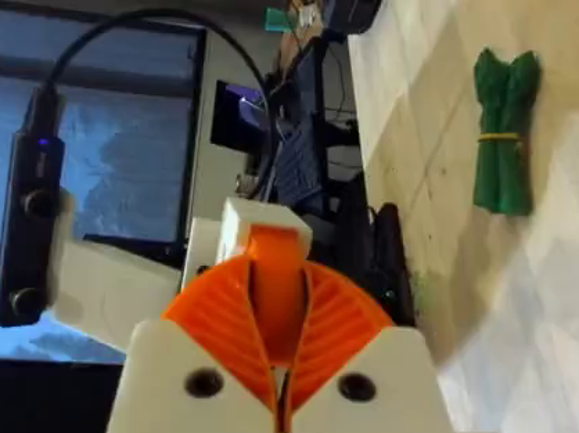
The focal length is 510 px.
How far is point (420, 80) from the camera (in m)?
0.452
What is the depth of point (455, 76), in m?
0.389
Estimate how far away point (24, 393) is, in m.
1.602
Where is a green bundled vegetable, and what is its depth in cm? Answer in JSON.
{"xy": [506, 82], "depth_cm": 29.5}
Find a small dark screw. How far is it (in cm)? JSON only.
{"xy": [356, 385], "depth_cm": 11.5}
